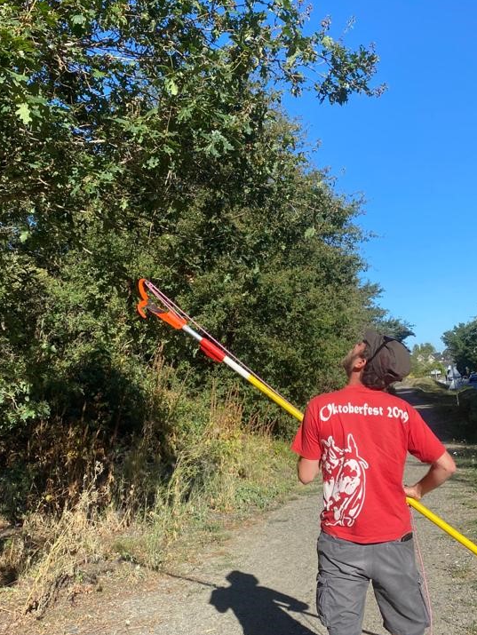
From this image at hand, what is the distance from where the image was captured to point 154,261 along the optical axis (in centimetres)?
813

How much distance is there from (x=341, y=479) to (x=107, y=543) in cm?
437

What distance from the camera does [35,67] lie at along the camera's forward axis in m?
3.24

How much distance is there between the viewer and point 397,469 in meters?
2.81

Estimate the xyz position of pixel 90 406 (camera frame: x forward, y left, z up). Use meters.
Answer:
(9.70, 2.29, -1.37)

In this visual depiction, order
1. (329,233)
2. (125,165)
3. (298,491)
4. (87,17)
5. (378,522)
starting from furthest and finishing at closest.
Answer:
(329,233), (298,491), (125,165), (87,17), (378,522)

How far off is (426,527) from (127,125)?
558 centimetres

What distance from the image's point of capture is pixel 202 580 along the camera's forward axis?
5.67 metres

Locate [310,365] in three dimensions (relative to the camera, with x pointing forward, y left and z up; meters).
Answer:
(15.59, -1.79, -1.19)

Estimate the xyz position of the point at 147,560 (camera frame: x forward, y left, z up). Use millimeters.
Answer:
(6146, 891, -2370)

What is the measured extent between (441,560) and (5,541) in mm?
4476

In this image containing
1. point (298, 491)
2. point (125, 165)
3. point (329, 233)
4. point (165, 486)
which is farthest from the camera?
point (329, 233)

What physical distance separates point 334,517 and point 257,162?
377cm

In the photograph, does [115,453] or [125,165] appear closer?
[125,165]

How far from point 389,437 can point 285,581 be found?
10.6 feet

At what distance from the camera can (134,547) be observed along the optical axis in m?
6.45

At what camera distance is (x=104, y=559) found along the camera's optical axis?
20.4 ft

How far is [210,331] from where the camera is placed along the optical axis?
12.8 m

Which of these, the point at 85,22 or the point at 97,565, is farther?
the point at 97,565

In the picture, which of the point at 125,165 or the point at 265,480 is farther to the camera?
the point at 265,480

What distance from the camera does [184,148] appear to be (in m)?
4.85

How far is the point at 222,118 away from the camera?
172 inches

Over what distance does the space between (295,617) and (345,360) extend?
2.54 m
